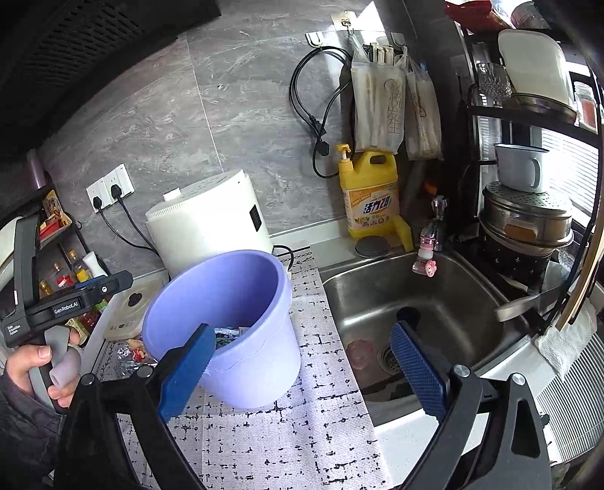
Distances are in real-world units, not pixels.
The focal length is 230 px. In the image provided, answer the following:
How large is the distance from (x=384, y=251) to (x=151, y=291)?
634 millimetres

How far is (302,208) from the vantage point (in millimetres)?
589

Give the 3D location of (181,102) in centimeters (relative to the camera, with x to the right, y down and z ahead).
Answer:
(-28.4, -36.9, 40.1)

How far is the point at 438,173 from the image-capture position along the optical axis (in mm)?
484

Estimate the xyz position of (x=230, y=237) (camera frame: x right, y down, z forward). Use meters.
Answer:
(-0.114, -0.034, 0.361)

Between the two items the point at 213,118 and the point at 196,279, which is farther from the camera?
the point at 213,118

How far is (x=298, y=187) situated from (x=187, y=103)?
1.163 feet

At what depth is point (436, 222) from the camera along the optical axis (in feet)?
1.270

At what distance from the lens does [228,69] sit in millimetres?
380

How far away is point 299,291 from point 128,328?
0.443 metres

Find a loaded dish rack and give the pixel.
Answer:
(529, 211)

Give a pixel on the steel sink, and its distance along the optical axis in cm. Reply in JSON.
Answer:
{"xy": [427, 301], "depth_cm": 51.3}

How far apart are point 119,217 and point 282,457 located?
69.2 centimetres

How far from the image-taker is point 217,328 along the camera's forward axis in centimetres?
33.2

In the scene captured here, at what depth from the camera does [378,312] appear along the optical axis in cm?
55.1

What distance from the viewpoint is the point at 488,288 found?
0.339 meters

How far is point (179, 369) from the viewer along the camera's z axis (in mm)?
77

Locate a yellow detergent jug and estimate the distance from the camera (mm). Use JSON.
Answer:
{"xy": [372, 196], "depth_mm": 506}

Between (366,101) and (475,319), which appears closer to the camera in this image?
(475,319)
